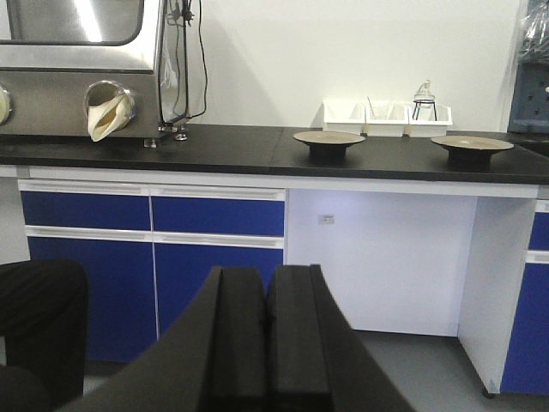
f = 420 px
Q1. Find a round glove port and give the pixel.
A1. (110, 112)

Q2. From this vantage point, how far off is point (310, 153)? Answer in a sentence.
A2. Point (310, 153) sits about 4.3 feet away.

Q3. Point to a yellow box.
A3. The camera can't see the yellow box from here.

Q4. Find the stainless-steel glove box and give the pixel.
A4. (78, 77)

